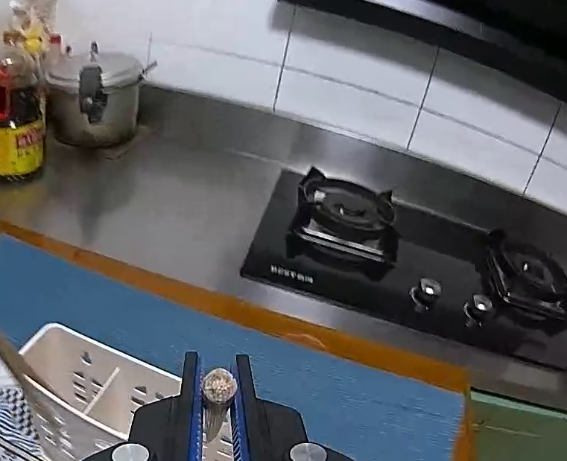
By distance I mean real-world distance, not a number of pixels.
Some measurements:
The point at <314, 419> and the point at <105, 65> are 0.816 m apart.
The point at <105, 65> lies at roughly 0.893 m from the camera.
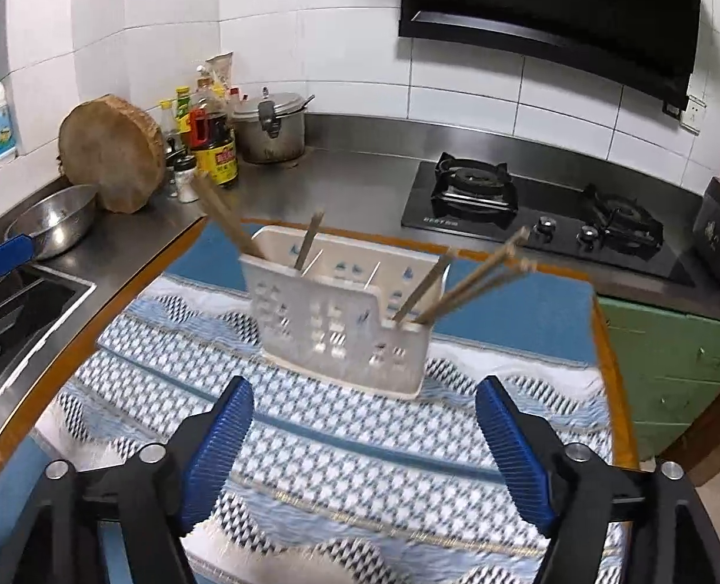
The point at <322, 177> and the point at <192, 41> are 0.637 m apart.
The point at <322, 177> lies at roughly 0.914 m from the camera.
